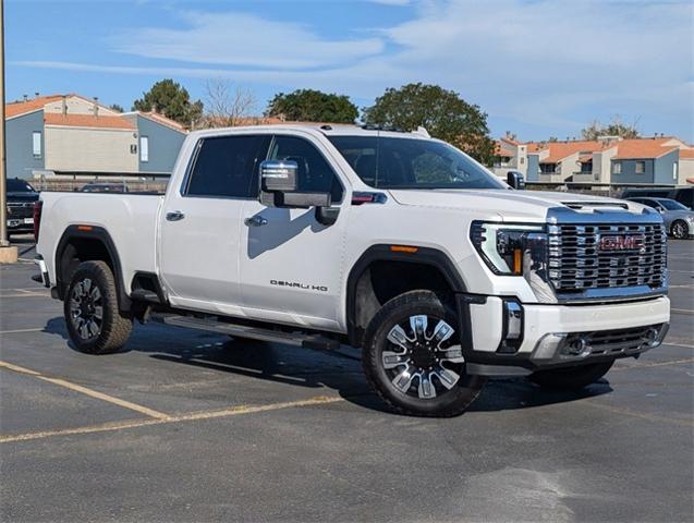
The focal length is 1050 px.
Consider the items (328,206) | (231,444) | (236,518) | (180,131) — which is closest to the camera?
(236,518)

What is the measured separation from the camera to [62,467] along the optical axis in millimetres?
5965

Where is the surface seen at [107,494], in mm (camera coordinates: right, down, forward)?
(-1255, 1218, 5480)

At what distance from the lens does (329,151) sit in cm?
806

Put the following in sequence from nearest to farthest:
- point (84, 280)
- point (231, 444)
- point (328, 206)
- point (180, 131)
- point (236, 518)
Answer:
point (236, 518), point (231, 444), point (328, 206), point (84, 280), point (180, 131)

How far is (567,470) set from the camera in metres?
6.07

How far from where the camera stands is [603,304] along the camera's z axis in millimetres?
7047

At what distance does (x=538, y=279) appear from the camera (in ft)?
22.1

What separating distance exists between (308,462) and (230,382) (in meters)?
2.58

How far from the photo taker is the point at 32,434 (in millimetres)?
6754

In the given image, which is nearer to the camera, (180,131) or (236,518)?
(236,518)

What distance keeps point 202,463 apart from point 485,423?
7.00 feet

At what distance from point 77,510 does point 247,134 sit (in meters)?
4.35

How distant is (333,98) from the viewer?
252 feet

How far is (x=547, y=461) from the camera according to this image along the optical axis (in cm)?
625

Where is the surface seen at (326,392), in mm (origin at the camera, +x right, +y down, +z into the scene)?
(-163, 1032, 8227)

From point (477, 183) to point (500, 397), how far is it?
1.71 meters

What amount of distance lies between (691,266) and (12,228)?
55.0 ft

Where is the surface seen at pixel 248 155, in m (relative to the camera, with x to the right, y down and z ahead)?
(-0.82, -0.89, 8.73)

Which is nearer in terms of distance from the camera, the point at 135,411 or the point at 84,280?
the point at 135,411

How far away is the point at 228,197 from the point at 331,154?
43.3 inches

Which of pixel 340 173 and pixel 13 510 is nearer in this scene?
pixel 13 510

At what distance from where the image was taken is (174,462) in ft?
20.0
